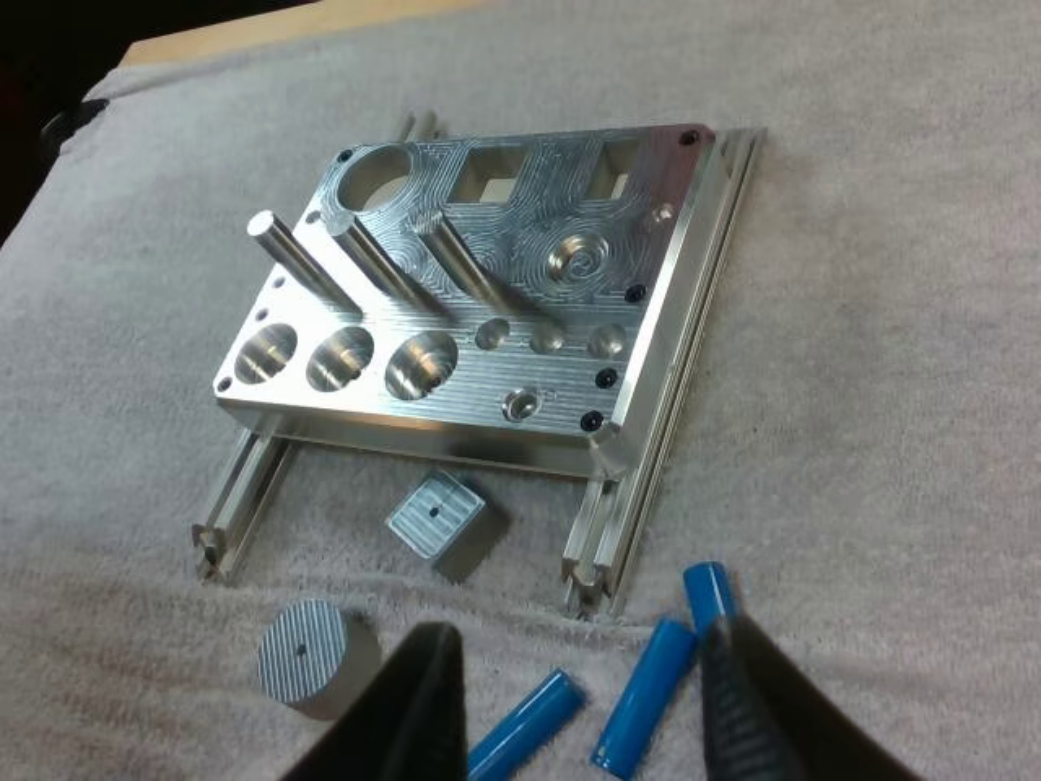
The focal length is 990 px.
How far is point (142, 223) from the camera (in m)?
0.77
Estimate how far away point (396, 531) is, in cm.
47.5
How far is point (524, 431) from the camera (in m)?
0.44
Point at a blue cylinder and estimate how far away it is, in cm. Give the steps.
Position in the image: (547, 708)
Edges: (508, 716), (537, 748)
Size in the image = sqrt((537 - 508)^2 + (748 - 716)^2) = 43 px
Physical size ≈ 1.8 cm
Distance from the camera = focal length * physical size / size in the image = 990 * 1.8 / 43 = 41.4 cm
